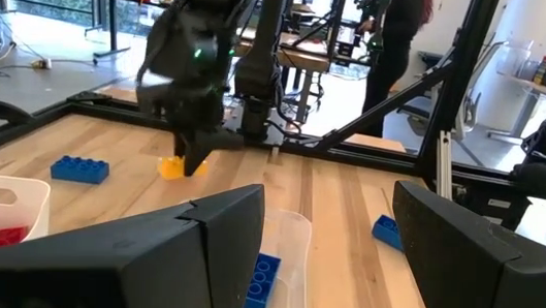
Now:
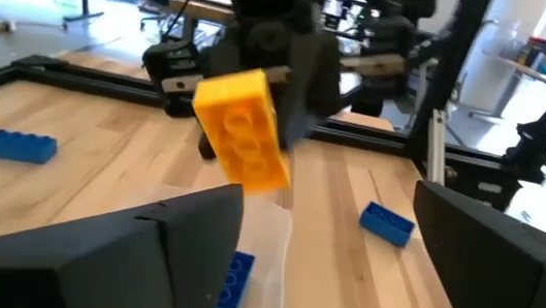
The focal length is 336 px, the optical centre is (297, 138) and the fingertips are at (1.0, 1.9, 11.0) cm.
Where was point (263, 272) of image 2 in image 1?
[288, 272]
